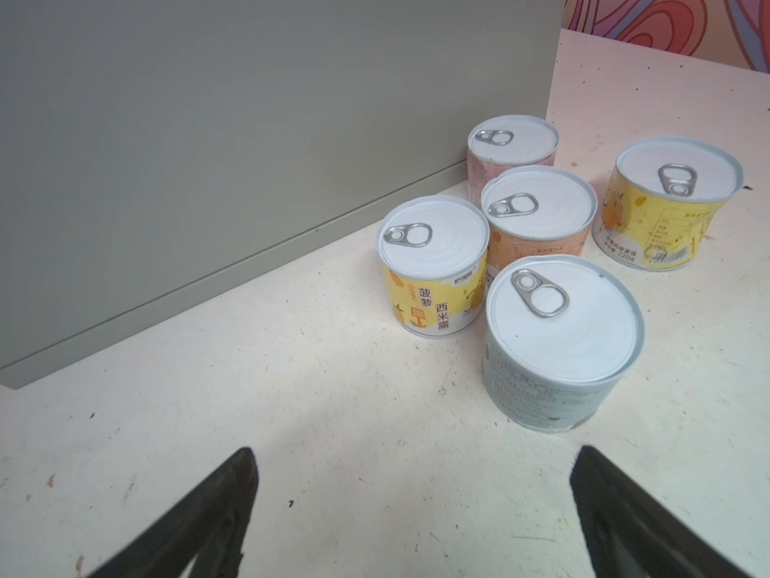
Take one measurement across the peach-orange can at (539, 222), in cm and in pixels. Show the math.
True size ≈ 6.5 cm
Opposite edges: (490, 226), (593, 218)
Size in pixels = √((593 - 490)² + (226 - 218)²) = 103 px
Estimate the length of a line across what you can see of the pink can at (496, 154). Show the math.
True size ≈ 8.1 cm
Opposite edges: (467, 172), (550, 124)
Size in pixels = √((550 - 467)² + (172 - 124)²) = 96 px
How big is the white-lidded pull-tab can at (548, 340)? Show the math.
True size ≈ 9.3 cm
Opposite edges: (497, 405), (604, 270)
Size in pixels = √((604 - 497)² + (405 - 270)²) = 172 px
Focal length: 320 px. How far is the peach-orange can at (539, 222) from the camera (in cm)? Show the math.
Depth = focal length · true size / size in pixels = 320 · 6.5 / 103 = 20.2 cm
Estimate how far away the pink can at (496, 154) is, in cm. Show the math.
Depth = focal length · true size / size in pixels = 320 · 8.1 / 96 = 27.0 cm
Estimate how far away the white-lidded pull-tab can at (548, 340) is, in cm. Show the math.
Depth = focal length · true size / size in pixels = 320 · 9.3 / 172 = 17.3 cm
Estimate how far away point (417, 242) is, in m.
0.213
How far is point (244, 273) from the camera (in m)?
0.289
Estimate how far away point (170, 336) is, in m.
0.266
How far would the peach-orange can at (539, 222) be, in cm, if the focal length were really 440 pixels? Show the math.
Depth = focal length · true size / size in pixels = 440 · 6.5 / 103 = 27.8 cm
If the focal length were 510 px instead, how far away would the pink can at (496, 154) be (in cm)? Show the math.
Depth = focal length · true size / size in pixels = 510 · 8.1 / 96 = 43.0 cm
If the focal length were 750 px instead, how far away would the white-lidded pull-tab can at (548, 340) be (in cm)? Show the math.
Depth = focal length · true size / size in pixels = 750 · 9.3 / 172 = 40.6 cm
